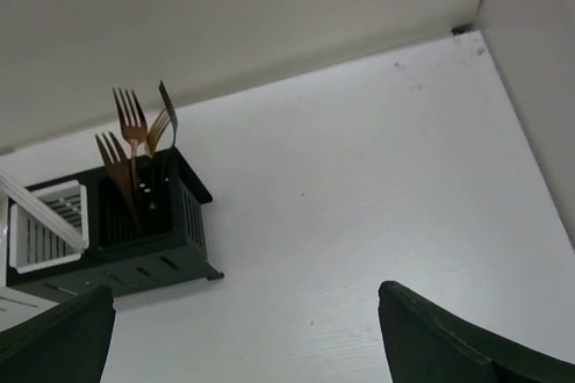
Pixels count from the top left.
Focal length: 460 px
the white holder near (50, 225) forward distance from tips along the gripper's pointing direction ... 24cm
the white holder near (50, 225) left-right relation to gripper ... left
